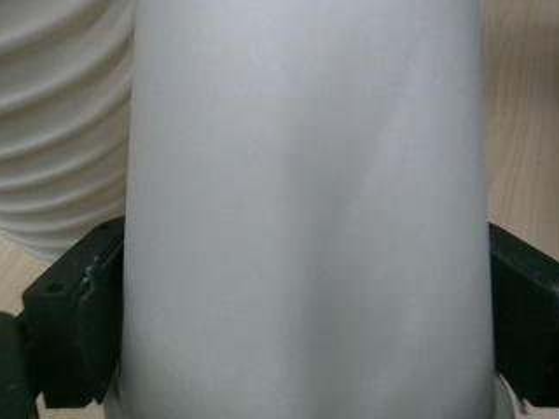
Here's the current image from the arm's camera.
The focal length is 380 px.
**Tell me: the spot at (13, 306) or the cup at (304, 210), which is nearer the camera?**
The cup at (304, 210).

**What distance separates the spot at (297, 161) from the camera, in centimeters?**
About 5.5 centimeters.

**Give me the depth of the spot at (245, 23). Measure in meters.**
About 0.053 meters.

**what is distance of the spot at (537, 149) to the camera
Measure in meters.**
About 0.222 meters.

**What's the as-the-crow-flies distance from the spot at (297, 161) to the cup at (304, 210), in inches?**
About 0.3 inches.

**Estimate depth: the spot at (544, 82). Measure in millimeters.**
About 254 millimeters.

